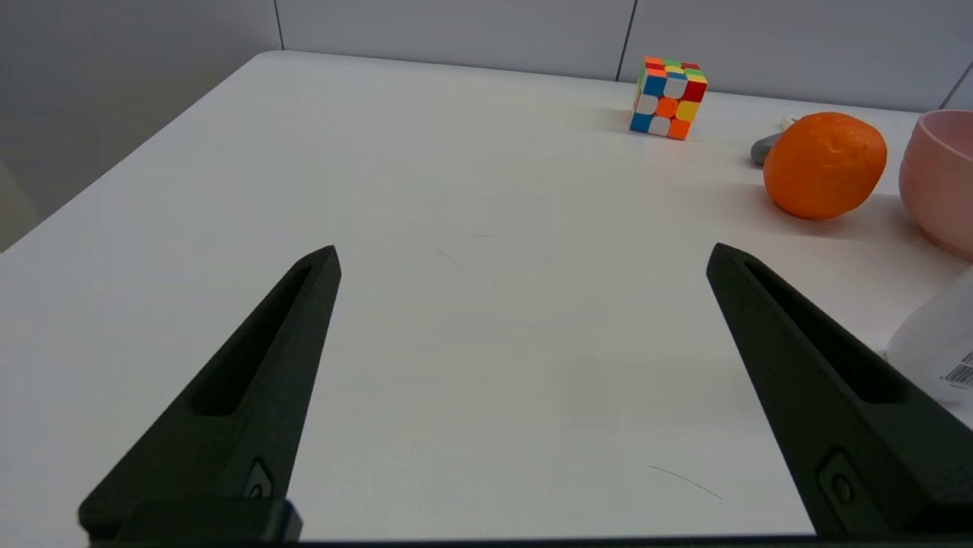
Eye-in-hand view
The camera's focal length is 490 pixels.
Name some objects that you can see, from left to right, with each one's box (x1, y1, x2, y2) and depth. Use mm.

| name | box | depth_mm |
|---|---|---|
| gray object | [277, 0, 633, 80] | 564 |
| gray object | [621, 0, 973, 111] | 559 |
| rubik's cube | [629, 56, 708, 140] | 453 |
| gray object | [750, 132, 783, 166] | 440 |
| orange fruit | [763, 112, 887, 219] | 340 |
| white plastic bottle | [886, 268, 973, 403] | 244 |
| pink bowl | [899, 110, 973, 261] | 331 |

